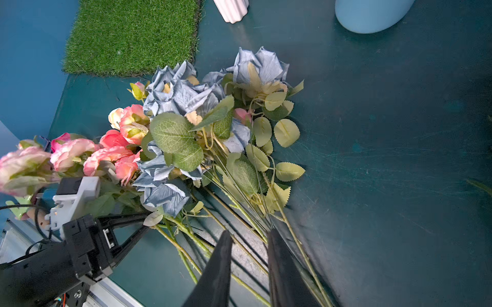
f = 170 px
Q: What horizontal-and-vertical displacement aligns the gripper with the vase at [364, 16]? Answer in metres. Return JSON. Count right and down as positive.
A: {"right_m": 0.159, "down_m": -0.129}
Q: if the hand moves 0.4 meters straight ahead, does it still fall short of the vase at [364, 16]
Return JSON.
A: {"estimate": false}
